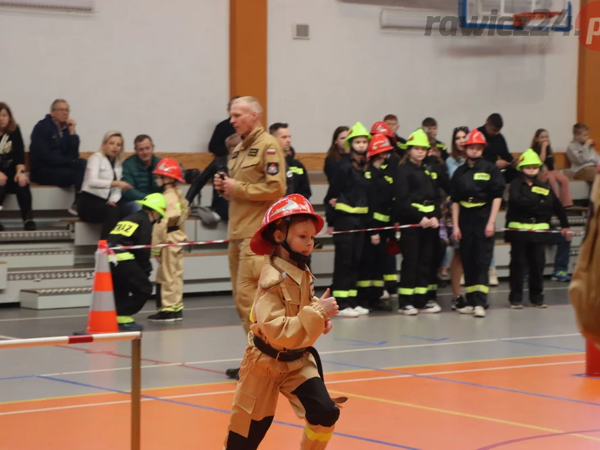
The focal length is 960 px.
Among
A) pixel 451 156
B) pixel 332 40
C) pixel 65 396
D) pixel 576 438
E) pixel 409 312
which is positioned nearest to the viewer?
pixel 576 438

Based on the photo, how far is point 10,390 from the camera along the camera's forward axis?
756cm

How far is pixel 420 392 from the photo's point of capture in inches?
300

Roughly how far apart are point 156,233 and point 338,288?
2360 mm

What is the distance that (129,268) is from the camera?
10.7 meters

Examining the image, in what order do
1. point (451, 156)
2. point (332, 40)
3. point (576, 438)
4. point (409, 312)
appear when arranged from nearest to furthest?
point (576, 438) → point (409, 312) → point (451, 156) → point (332, 40)

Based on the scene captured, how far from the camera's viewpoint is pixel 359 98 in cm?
1820

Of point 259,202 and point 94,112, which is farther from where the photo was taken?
point 94,112

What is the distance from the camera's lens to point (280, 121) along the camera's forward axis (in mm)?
17247

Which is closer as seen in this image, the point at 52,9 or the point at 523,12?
the point at 52,9

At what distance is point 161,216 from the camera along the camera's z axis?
1108 centimetres

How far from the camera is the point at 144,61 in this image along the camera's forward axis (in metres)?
16.1

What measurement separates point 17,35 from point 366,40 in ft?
21.5

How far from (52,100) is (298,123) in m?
4.53

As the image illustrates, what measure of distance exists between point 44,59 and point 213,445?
10688 millimetres

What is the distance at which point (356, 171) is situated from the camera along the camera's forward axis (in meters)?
12.0

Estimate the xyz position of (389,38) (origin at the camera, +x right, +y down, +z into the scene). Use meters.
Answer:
(1.72, -3.58, 18.44)

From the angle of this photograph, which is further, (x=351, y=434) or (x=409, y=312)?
(x=409, y=312)

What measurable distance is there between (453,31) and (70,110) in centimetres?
786

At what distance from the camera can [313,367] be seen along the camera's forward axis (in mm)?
4759

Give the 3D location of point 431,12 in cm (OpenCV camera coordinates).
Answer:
(257, -415, 1880)

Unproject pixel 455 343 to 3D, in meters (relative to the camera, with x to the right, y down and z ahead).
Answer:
(1.62, 1.24, 10.07)

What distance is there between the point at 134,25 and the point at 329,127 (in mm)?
4096
